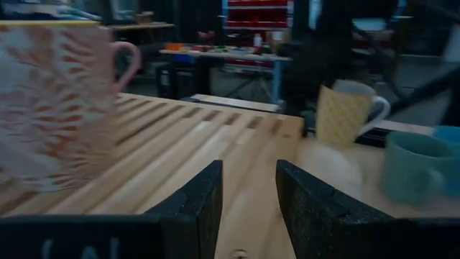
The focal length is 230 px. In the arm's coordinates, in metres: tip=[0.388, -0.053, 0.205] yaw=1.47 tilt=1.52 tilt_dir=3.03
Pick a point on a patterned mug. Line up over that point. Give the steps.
Patterned mug: pixel (54, 108)
Spot straight below the gripper: (245, 237)
Gap right in the image: about -0.113 m
Gap up in the image: about 0.034 m
Image right, in the arm's axes = (cos(yaw), sin(yaw)) = (cos(1.47), sin(1.47)) = (0.101, 0.995)
Image up, in the arm's axes = (-sin(yaw), cos(yaw)) = (-0.995, 0.101)
Move = gap right * image right + gap up * image up = -0.113 * (0.101, 0.995) + 0.034 * (-0.995, 0.101) = (-0.045, -0.109) m
Goal = tip + move = (0.388, -0.053) + (-0.045, -0.109) = (0.343, -0.162) m
Distance to move = sqrt((-0.045)^2 + (-0.109)^2) = 0.118 m
Lined up before the move (within 0.02 m)? 0.118 >= 0.02, so no
